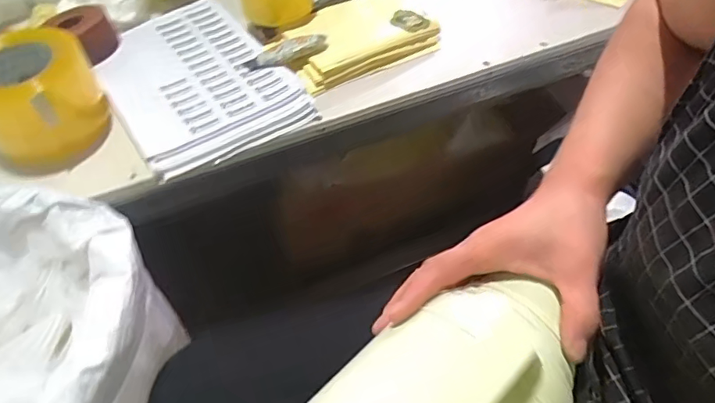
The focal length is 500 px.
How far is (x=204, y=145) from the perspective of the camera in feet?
1.837

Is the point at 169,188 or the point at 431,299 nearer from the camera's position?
the point at 431,299

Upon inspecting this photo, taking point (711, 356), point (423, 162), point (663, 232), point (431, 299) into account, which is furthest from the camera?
point (423, 162)

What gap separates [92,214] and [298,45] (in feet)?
1.091

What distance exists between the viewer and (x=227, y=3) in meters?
0.823

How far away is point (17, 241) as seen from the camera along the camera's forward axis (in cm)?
43.8

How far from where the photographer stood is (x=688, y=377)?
27.6cm

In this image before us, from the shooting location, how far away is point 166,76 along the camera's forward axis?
2.091 ft

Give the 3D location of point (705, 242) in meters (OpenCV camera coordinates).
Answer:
(0.169, 0.020, 0.253)

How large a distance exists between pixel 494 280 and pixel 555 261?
0.042 metres

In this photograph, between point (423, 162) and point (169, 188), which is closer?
point (169, 188)

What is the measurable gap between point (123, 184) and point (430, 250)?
64.6 centimetres

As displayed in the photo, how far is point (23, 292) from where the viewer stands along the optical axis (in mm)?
431

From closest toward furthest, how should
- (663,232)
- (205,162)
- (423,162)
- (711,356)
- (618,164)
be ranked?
(711,356), (663,232), (618,164), (205,162), (423,162)

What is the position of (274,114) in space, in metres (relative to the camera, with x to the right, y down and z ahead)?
(-0.100, -0.104, 0.588)

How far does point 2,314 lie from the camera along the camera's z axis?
424 mm

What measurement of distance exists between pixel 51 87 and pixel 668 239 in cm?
60.5

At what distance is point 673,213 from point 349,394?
0.204m

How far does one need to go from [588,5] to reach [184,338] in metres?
0.721

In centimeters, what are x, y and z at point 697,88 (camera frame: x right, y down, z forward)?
(17.8, -6.0, 27.0)

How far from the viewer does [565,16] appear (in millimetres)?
745

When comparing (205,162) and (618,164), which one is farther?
(205,162)

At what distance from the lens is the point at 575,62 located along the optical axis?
0.732 meters
